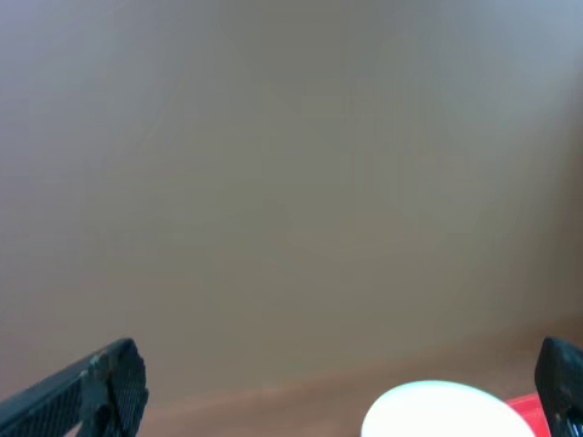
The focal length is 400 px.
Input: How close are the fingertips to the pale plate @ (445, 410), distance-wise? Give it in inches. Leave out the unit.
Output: 17.6
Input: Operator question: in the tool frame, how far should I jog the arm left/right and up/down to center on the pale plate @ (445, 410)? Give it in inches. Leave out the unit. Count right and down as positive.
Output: 5.0, 13.6
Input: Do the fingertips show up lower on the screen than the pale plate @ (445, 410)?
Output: no
